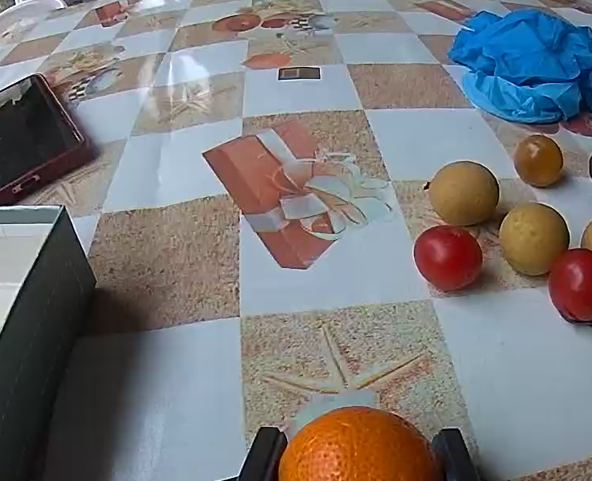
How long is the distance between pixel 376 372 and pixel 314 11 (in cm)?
36.1

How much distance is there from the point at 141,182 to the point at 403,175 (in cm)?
11.8

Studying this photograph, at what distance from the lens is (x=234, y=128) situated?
0.248 m

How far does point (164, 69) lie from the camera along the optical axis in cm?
32.2

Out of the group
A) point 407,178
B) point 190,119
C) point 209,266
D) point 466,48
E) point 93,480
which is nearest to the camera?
point 93,480

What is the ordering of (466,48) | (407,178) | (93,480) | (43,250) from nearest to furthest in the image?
(93,480)
(43,250)
(407,178)
(466,48)

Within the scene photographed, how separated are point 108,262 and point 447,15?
36.9cm

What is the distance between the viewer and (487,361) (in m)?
0.140

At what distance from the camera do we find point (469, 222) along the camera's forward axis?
0.176 meters

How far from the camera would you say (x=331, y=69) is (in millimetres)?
301

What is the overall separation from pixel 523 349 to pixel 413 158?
110 millimetres

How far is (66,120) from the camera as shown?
0.858 feet

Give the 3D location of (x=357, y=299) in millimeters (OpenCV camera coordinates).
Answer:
(20, 19, 161)

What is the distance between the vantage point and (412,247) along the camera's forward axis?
178 mm

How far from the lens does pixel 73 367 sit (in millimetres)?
148

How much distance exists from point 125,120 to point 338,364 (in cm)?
20.2

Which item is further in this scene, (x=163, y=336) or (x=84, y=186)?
(x=84, y=186)

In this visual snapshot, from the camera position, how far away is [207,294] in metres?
0.166

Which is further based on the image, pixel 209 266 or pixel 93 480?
pixel 209 266

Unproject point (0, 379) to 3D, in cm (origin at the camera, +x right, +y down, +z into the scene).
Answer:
(-8.2, 3.4, 11.4)

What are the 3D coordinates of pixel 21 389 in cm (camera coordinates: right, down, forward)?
(-8.2, 4.0, 12.4)

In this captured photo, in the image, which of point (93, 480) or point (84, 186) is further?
point (84, 186)

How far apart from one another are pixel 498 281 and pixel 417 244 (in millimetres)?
33
